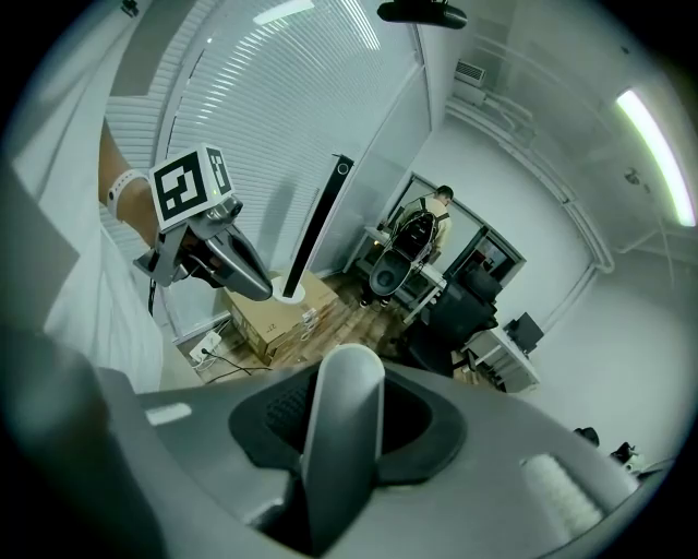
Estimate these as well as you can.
What's the depth to the point at <388, 174>?
=> 5.7 ft
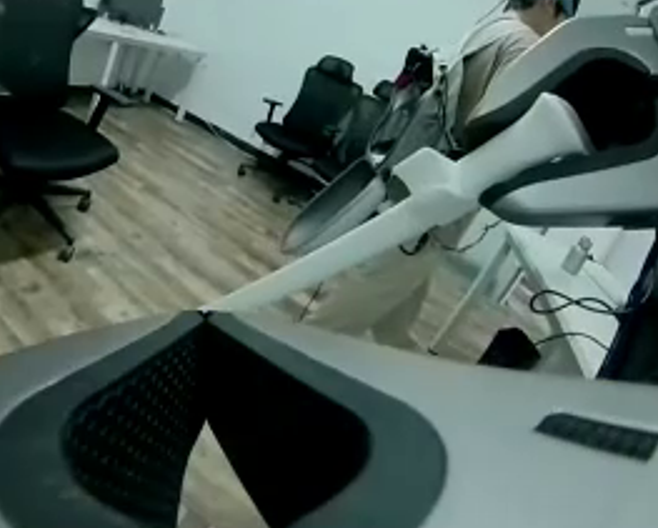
What's the depth to the handle seen at <371, 238>?
=> 0.7 ft
